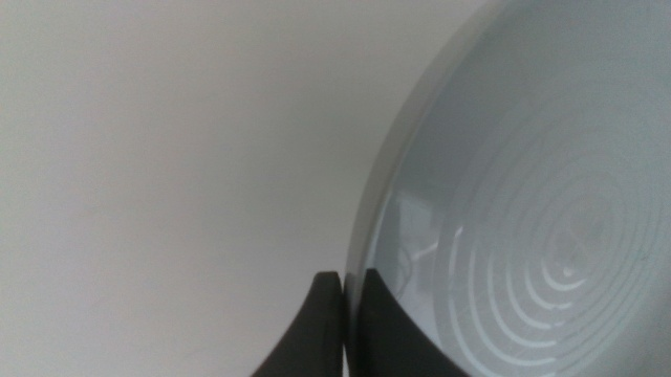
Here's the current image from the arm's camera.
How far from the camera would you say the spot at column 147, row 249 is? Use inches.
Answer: approx. 7.9 inches
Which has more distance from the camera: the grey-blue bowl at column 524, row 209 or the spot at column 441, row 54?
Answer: the spot at column 441, row 54
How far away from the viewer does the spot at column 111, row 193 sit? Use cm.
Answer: approx. 19.6 centimetres
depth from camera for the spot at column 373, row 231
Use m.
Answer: approx. 0.144 metres
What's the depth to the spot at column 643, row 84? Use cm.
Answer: approx. 15.8 centimetres
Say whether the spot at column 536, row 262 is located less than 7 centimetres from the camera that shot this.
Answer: no
